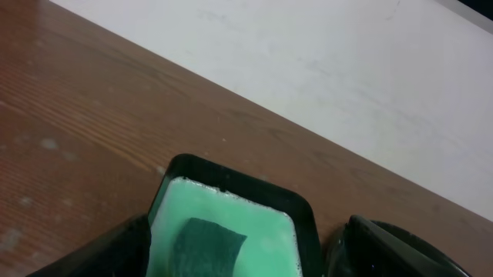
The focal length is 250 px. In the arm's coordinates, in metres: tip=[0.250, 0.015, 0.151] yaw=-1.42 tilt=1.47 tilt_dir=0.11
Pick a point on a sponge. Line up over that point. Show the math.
Sponge: pixel (209, 242)
Spot straight below the gripper: below the image
Gap right in the image ≈ 0.023 m
Gap up in the image ≈ 0.085 m
Image right, in the arm's axes = (cos(yaw), sin(yaw)) = (cos(-1.42), sin(-1.42)) = (0.150, -0.989)
Image up, in the arm's axes = (-sin(yaw), cos(yaw)) = (0.989, 0.150)
Move = gap right * image right + gap up * image up = 0.023 * (0.150, -0.989) + 0.085 * (0.989, 0.150) = (0.088, -0.010) m
Target = tip + move = (0.250, 0.015) + (0.088, -0.010) = (0.338, 0.005) m
Distance to move = sqrt(0.088^2 + (-0.010)^2) = 0.089 m
Lined up to begin with (within 0.02 m)? 0.089 >= 0.02, so no
